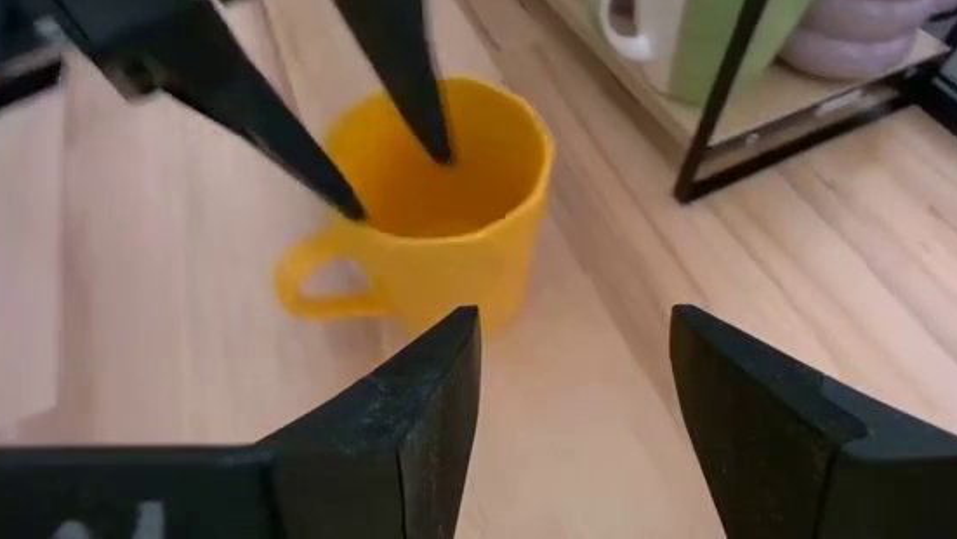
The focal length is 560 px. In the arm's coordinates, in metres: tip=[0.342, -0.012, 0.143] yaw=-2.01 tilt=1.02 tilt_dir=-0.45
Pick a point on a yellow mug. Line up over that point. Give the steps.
Yellow mug: at (442, 244)
Where the gripper would land: (553, 504)
Error right in the picture ~ -0.041 m
Error up in the picture ~ 0.060 m
Picture right, in the arm's axes = (cos(yaw), sin(yaw)) = (cos(-2.01), sin(-2.01)) = (-0.425, -0.905)
Picture up, in the arm's axes = (-sin(yaw), cos(yaw)) = (0.905, -0.425)
Move = error right * picture right + error up * picture up = -0.041 * (-0.425, -0.905) + 0.060 * (0.905, -0.425) = (0.072, 0.012) m
Target = tip + move = (0.342, -0.012) + (0.072, 0.012) = (0.414, 0.000) m
Distance to move = sqrt(0.072**2 + 0.012**2) = 0.073 m
Lined up before moving (within 0.02 m)? 0.073 >= 0.02, so no
